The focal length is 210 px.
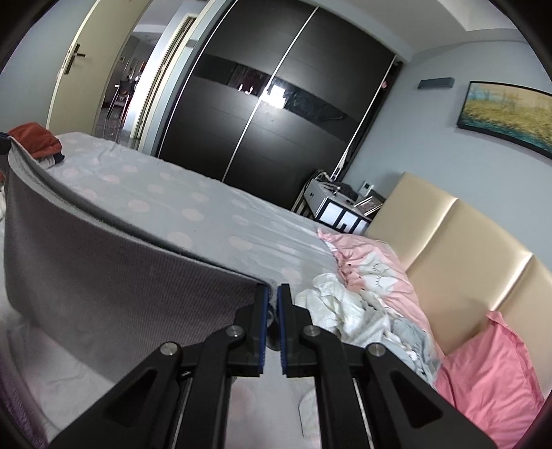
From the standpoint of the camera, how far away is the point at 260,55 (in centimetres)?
120.3

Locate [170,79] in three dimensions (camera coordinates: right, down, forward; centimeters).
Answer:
(-82.1, -120.9, 119.6)

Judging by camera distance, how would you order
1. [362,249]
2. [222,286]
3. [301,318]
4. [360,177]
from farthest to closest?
1. [360,177]
2. [362,249]
3. [222,286]
4. [301,318]

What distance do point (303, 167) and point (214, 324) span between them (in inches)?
64.46

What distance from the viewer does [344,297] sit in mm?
433

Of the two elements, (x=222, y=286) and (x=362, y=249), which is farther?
(x=362, y=249)

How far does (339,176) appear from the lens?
1.673 meters

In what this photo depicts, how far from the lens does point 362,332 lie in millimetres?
359

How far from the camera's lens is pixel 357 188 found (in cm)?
145.3

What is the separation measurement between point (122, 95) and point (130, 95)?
324 millimetres

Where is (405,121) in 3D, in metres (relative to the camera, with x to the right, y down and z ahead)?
(0.897, -0.775, 1.124)

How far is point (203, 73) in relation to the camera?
126.0cm

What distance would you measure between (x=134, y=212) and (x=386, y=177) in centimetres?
134.2

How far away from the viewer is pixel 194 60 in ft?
3.896

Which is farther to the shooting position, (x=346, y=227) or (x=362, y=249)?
(x=346, y=227)

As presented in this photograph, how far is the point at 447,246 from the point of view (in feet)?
2.048

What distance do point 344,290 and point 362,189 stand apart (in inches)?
44.98

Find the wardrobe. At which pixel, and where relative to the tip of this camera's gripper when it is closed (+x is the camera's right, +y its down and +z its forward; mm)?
(276, 94), offset (6, -1088, 1241)
